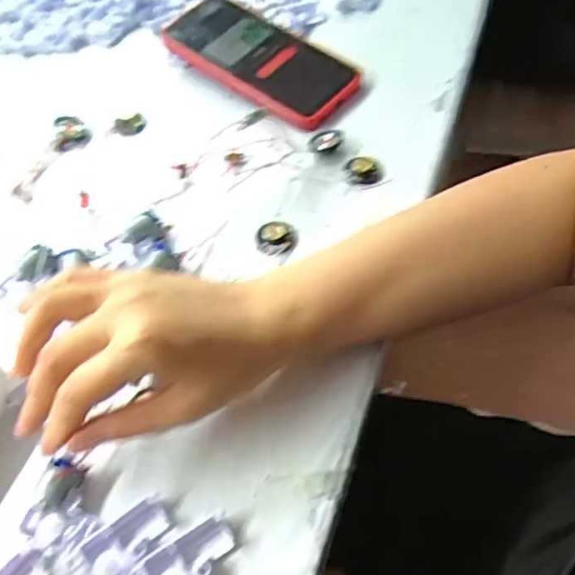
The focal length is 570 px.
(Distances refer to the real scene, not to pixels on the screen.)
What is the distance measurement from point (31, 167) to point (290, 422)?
302mm

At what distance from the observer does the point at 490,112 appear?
0.877 metres

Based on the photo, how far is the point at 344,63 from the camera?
497 millimetres

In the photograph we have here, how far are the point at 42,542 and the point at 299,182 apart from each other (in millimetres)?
291

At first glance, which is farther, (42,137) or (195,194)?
(42,137)

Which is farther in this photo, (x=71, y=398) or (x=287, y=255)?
(x=287, y=255)

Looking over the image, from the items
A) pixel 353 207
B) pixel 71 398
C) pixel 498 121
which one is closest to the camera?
pixel 71 398

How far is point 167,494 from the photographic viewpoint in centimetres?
29.8

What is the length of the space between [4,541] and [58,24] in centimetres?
48.2

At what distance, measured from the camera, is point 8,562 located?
0.272 metres

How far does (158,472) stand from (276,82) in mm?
311

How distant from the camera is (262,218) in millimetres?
413

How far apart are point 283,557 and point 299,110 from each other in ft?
1.082

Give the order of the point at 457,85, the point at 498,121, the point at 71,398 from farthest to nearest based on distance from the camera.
the point at 498,121
the point at 457,85
the point at 71,398

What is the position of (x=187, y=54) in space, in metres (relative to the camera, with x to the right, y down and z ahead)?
(-0.082, -0.186, 0.499)

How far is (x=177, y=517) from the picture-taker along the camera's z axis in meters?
0.292

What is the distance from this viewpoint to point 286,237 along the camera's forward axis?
39.7 cm

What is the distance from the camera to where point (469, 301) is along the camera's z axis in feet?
1.140

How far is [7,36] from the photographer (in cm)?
56.1

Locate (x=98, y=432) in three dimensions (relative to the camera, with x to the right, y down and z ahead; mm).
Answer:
(-92, 72, 272)

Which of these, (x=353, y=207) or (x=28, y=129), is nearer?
(x=353, y=207)

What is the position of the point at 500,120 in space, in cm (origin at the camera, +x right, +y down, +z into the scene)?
(31.7, -24.2, 89.7)

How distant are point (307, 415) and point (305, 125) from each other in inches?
9.50
